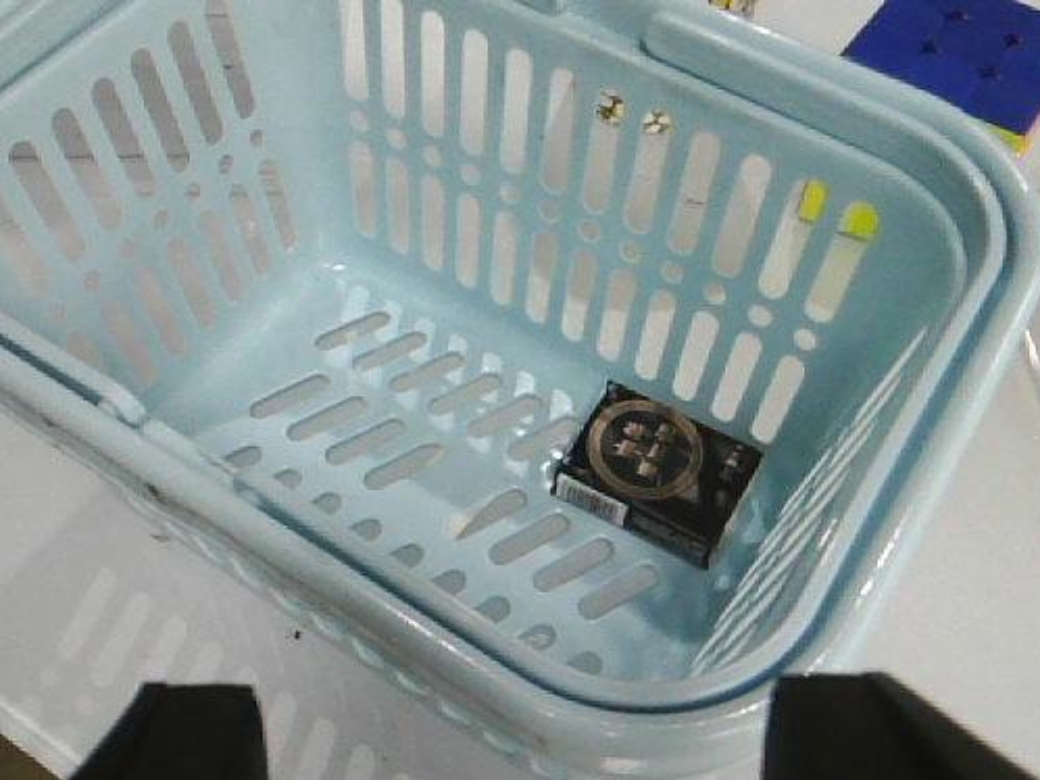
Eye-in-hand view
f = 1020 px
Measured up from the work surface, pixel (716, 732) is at 188 mm.
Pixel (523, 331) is 18 mm above the work surface.
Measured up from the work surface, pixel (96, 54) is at 167 mm.
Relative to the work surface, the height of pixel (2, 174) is 156 mm.
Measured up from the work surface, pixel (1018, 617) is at 0 mm.
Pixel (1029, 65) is 90 mm above the work surface.
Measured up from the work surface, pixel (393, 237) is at 35 mm.
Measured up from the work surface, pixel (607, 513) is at 18 mm.
